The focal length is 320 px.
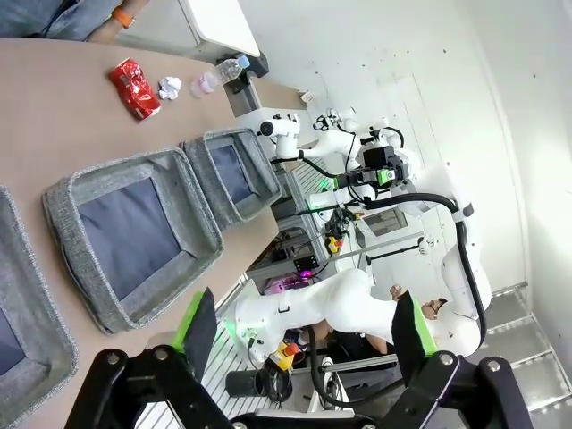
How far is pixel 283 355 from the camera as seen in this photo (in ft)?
3.285

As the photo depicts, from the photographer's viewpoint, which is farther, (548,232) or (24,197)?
(548,232)

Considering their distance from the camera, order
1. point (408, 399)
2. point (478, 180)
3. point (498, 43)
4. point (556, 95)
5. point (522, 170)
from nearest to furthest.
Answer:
point (408, 399) < point (556, 95) < point (498, 43) < point (522, 170) < point (478, 180)

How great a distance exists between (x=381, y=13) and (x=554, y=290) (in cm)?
324.2

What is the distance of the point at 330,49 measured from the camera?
308.9 centimetres

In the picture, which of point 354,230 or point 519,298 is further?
point 519,298

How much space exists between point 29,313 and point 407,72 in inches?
134.50

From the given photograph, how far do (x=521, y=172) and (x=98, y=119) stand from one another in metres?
3.466

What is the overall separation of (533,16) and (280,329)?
8.065ft

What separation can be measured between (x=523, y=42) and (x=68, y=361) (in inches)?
114.71

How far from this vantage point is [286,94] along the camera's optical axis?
253.5 centimetres

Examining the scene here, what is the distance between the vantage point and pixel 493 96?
265.9cm

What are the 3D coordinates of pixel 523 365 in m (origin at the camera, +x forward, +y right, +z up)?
(2.333, 2.268, -1.419)

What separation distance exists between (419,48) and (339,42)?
0.840 m

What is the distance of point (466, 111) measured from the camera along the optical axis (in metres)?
2.817

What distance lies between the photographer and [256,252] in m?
0.890

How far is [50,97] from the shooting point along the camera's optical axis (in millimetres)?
389

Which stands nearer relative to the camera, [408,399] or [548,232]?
[408,399]

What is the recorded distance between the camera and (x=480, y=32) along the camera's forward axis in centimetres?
242.6

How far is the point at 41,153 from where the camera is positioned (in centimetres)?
36.6

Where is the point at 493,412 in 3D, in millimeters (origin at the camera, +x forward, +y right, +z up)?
(70, 61, -57)

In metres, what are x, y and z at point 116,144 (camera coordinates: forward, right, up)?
(0.516, -0.310, 0.134)

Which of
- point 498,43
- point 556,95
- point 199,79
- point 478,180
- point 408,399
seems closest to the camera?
point 408,399
